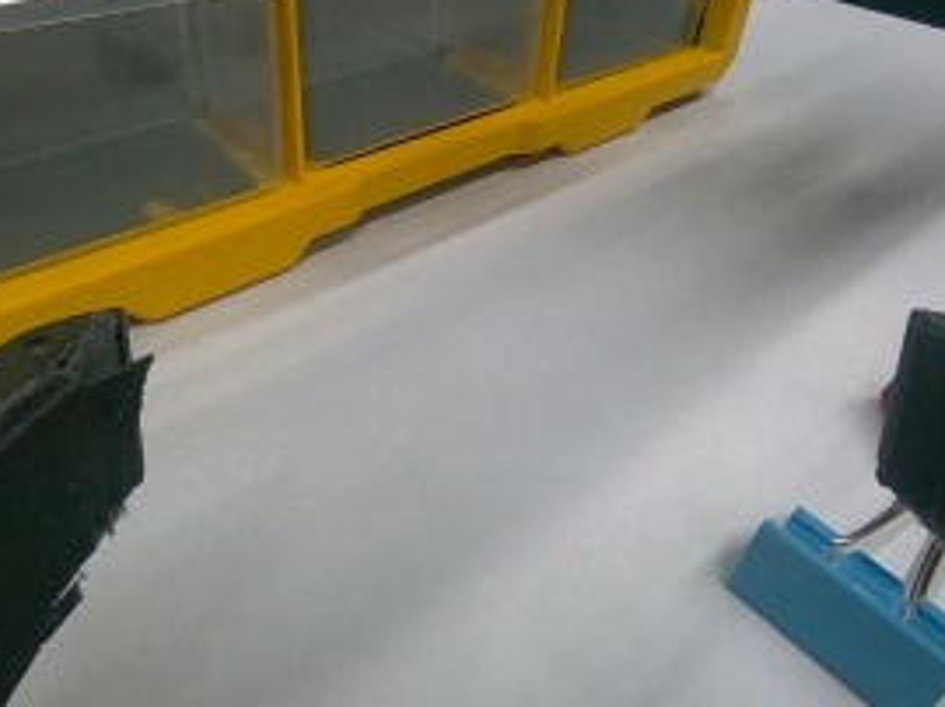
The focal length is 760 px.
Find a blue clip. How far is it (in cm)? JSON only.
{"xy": [820, 589], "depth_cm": 15.4}
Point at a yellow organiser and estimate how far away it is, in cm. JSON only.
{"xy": [47, 68], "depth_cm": 18.4}
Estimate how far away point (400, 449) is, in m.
0.199
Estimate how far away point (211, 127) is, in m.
0.223
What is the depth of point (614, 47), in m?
0.340
